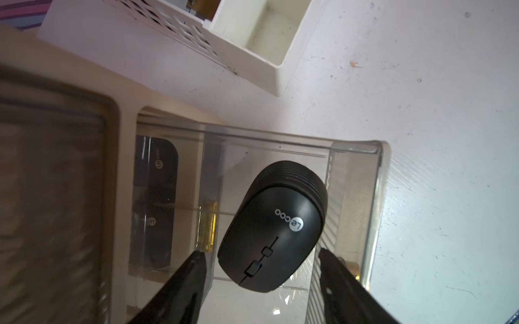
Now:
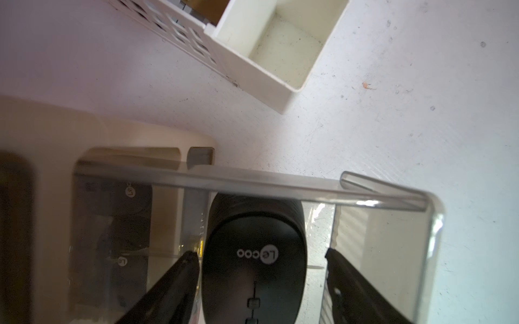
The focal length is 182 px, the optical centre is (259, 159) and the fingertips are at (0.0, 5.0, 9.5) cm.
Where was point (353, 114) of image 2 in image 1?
[343, 91]
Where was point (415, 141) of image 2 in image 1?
[404, 112]
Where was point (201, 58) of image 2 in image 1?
[205, 52]
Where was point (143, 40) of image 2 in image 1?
[158, 43]
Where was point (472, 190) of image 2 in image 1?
[463, 156]
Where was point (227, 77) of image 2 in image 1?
[228, 67]
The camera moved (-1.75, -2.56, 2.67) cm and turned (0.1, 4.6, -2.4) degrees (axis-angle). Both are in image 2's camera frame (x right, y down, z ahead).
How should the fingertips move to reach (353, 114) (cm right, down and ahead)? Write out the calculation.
Match in image 1: (343, 91)
Lens distortion: small
Corrected for the turn = (343, 91) rotated by (-0.1, -4.6, 2.4) degrees = (328, 97)
Shift in x = 328 − 353 = -25 px
Pixels from centre = 328 − 259 = 69 px
Depth = (focal length × move right − pixels from centre × move ahead) ÷ shift = (182 × (-1.75) − 69 × 2.67) ÷ (-25) = (-318.5 − 184.23) ÷ (-25) = -502.73 ÷ (-25) = 20.1 cm
Right of the camera ≈ 10.4 cm
Down from the camera ≈ -4.7 cm
Offset = (right, down, depth) − fingertips = (10.4, -4.7, 20.1) − (0.0, 5.0, 9.5) = (10.4, -9.7, 10.6) cm
Is that point where the fingertips would close? no
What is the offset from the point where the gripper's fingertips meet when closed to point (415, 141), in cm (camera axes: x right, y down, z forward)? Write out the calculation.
Match in image 1: (404, 112)
Lens distortion: small
Corrected for the turn = (404, 112) rotated by (-0.1, -4.6, 2.4) degrees = (383, 120)
Shift in x = 383 − 415 = -32 px
Pixels from centre = 383 − 259 = 124 px
Depth = (focal length × move right − pixels from centre × move ahead) ÷ shift = (182 × (-1.75) − 124 × 2.67) ÷ (-32) = (-318.5 − 331.08) ÷ (-32) = -649.58 ÷ (-32) = 20.3 cm
Right of the camera = (x − centre x) × depth ÷ focal length = (415 − 259) × 20.3 ÷ 182 = 17.4 cm
Down from the camera = (y − centre y) × depth ÷ focal length = (141 − 159) × 20.3 ÷ 182 = -2.0 cm
Offset = (right, down, depth) − fingertips = (17.4, -2.0, 20.3) − (0.0, 5.0, 9.5) = (17.4, -7.0, 10.8) cm
Is that point where the fingertips would close? no
